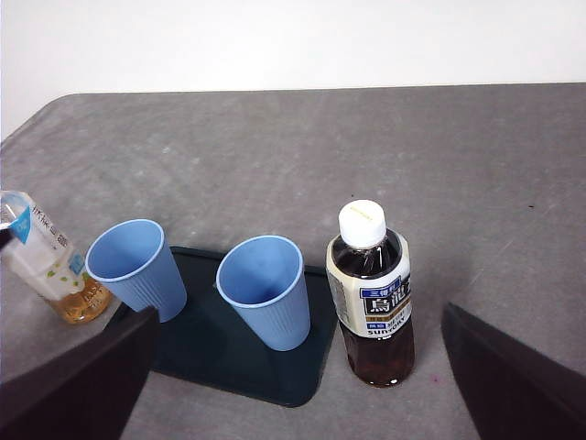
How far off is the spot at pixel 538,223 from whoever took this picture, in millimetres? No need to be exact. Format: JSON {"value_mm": 490}
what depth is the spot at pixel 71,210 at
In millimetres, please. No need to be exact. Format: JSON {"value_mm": 673}
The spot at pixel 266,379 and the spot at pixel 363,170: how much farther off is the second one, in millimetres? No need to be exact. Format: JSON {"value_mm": 195}
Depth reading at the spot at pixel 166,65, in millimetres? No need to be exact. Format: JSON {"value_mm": 856}
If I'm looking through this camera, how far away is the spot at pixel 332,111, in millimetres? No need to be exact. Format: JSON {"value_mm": 734}
